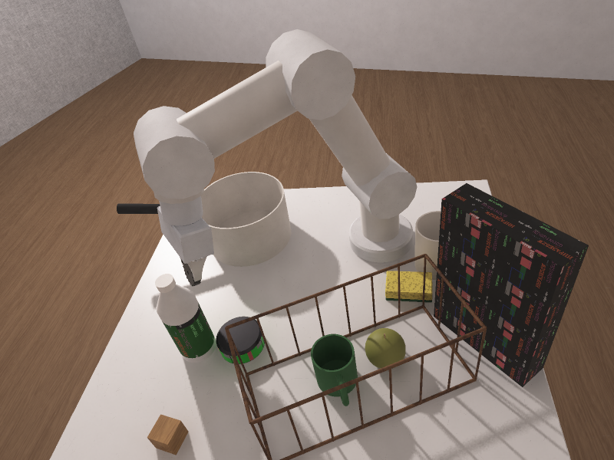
depth of the sponge at (408,286)
862 millimetres.
The spot at (504,265) is how far from the camera?
611 millimetres.
How far is the box at (504,279) from where the picture was taken?
624 millimetres.
What is the true 3D distance from the spot at (339,169) to the block at (168,434)?
1974 millimetres.
Let me know the depth of the can at (242,340).
813 millimetres.
